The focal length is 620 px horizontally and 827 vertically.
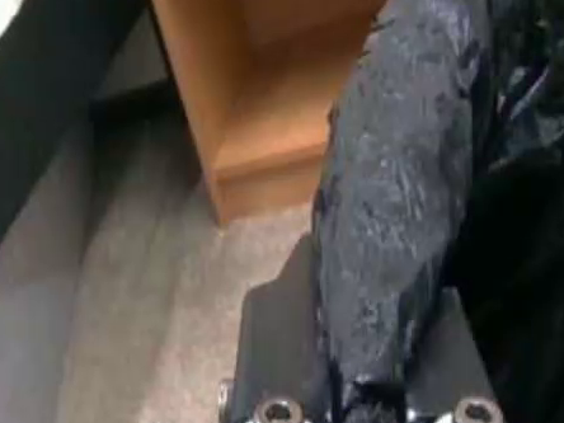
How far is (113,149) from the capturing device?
108.7cm

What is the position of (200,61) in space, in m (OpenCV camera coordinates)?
(-0.104, -0.141, 0.793)

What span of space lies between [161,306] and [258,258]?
0.407ft

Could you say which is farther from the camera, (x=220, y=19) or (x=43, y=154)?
(x=220, y=19)

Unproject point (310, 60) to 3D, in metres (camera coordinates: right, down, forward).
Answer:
(0.042, -0.168, 0.935)

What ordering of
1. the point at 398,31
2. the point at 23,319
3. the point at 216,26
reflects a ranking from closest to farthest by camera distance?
the point at 398,31 < the point at 23,319 < the point at 216,26

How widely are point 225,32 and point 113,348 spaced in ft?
1.244

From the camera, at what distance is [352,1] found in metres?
0.994

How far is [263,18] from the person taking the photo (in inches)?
40.37

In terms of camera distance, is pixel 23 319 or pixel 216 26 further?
pixel 216 26

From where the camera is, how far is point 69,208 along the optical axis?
85.0 centimetres

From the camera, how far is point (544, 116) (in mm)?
176

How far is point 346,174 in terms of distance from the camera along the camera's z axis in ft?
0.401

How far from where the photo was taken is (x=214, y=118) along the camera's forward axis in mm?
813

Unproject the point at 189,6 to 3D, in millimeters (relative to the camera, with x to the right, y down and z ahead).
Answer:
(-114, -188, 776)

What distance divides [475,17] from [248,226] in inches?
26.16

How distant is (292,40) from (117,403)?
21.06 inches

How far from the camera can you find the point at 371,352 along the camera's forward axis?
0.337ft

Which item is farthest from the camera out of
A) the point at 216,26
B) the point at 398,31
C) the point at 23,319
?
the point at 216,26

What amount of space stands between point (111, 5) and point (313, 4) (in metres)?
0.349

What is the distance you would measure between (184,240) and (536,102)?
68.5 cm

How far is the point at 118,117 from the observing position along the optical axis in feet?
3.764
